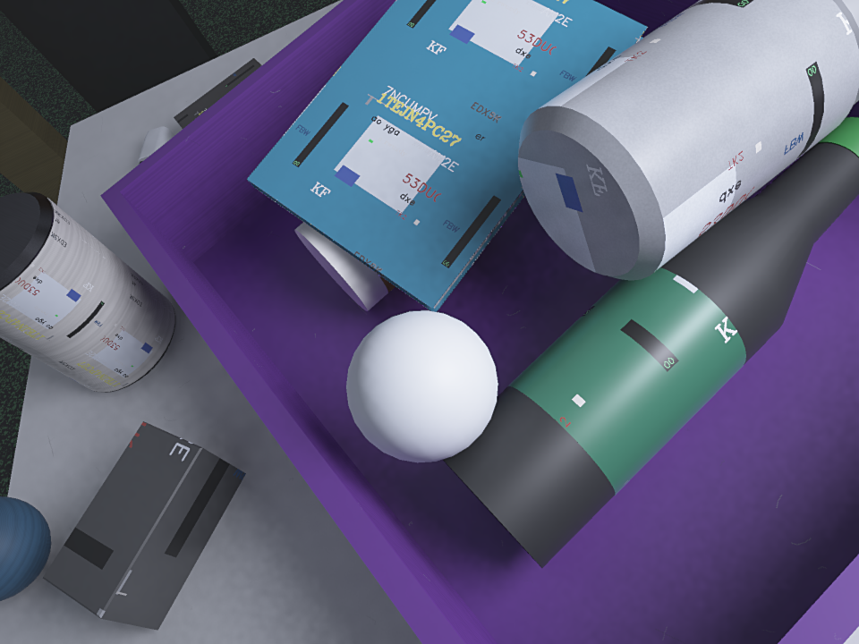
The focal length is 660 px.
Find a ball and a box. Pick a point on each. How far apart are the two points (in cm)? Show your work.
Ball: at (421, 386), depth ~ 22.1 cm
Box: at (145, 529), depth ~ 30.3 cm
Difference across the image ~ 14.8 cm
Depth difference = 30.3 - 22.1 = 8.2 cm
Total distance = sqrt(difference across the image**2 + depth difference**2) = sqrt(14.8**2 + 8.2**2) = 16.9 cm
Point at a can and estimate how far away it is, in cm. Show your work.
Position in the image: (76, 299)
Edges: (20, 349), (106, 248)
Size in the image = sqrt((106 - 20)**2 + (349 - 248)**2) = 133 px
Physical size ~ 7.1 cm
Distance = focal length * physical size / size in the image = 660 * 7.1 / 133 = 35.2 cm
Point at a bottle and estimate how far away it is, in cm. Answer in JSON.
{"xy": [651, 356], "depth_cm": 24.6}
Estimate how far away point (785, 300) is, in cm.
25.9
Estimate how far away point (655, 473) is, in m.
0.280
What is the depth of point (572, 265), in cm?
34.7
